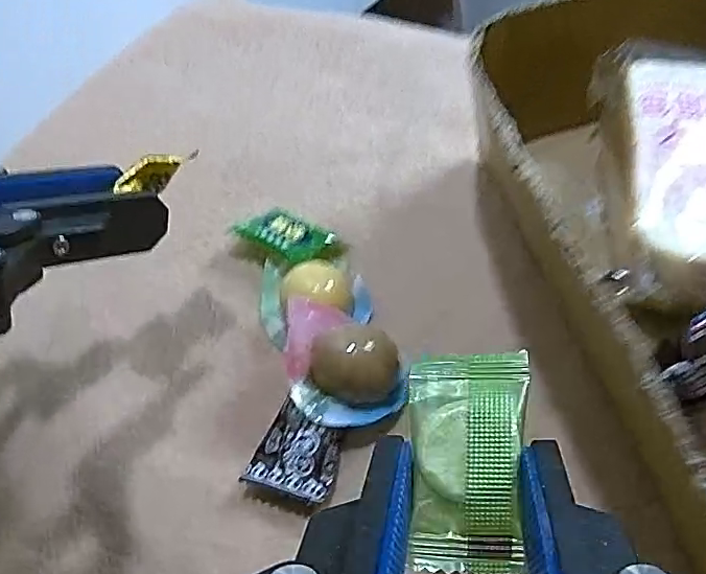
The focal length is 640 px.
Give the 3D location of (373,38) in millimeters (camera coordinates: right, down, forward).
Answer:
(8, -137, 340)

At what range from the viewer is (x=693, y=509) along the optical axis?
12.7 cm

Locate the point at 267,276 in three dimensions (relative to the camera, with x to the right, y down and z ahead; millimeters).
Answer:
(-34, -4, 253)

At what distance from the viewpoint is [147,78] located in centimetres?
37.2

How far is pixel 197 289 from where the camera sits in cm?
25.8

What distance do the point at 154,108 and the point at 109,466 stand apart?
213mm

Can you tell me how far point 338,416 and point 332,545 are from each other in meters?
0.109

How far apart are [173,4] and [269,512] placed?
0.388 metres

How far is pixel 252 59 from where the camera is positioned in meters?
0.355

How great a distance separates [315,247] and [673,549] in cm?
16.4

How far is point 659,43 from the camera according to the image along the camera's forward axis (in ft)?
0.773

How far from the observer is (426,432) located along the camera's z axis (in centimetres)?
12.7

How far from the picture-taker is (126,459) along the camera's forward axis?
0.217 meters

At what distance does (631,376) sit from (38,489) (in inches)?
8.25

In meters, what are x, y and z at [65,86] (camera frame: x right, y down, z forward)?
(-0.200, -0.134, 0.395)

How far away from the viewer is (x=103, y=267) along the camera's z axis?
0.913 feet

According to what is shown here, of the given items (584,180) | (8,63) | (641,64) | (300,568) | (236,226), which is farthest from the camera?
(8,63)

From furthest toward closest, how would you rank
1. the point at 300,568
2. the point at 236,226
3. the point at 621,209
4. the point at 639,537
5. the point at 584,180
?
the point at 236,226 > the point at 584,180 > the point at 621,209 > the point at 639,537 > the point at 300,568

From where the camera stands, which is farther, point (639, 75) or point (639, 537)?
point (639, 75)

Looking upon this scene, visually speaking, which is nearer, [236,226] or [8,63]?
[236,226]

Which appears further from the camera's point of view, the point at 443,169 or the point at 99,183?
the point at 443,169

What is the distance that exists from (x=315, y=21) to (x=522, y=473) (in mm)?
324

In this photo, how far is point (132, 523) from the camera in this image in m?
0.202
